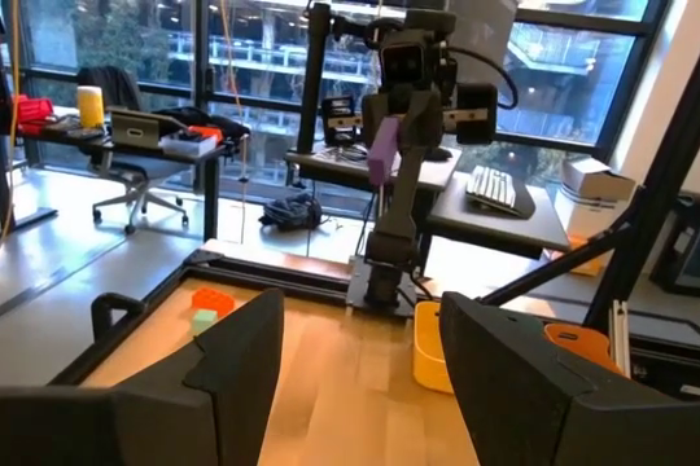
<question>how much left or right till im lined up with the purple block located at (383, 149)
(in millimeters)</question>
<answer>52 mm right</answer>
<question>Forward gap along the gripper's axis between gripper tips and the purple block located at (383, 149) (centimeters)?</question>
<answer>36.7 cm</answer>
